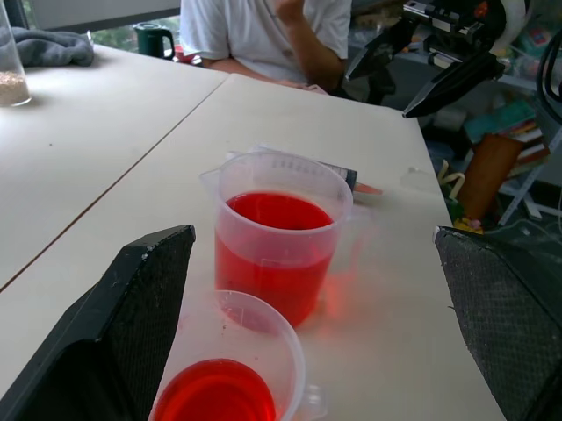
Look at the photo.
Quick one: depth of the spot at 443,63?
27.1 centimeters
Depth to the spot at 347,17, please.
96.3 centimeters
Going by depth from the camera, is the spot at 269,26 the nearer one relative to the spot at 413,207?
no
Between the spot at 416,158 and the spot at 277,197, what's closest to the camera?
the spot at 277,197
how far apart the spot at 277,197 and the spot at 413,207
21.9 centimeters
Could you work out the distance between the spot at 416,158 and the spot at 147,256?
51.6 centimeters
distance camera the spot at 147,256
7.2 centimeters
